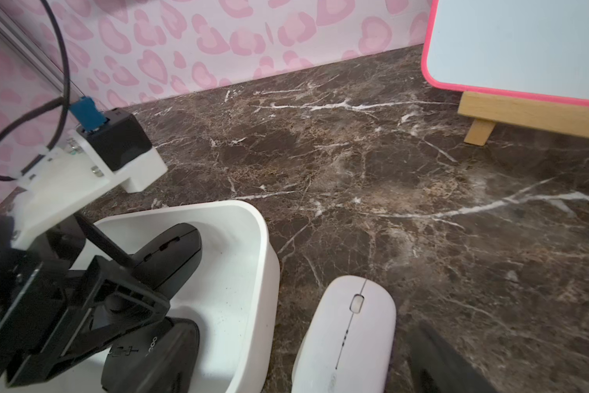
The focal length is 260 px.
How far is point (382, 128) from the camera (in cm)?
33.7
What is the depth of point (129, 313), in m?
0.201
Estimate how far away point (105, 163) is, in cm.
17.3
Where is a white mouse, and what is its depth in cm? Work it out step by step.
Location: (347, 344)
Endpoints: (300, 344), (389, 360)
Apparent size = sqrt((389 - 300)^2 + (360 - 344)^2) = 90 px
True size ≈ 6.1 cm
Depth = focal length * true size / apparent size = 260 * 6.1 / 90 = 17.6 cm
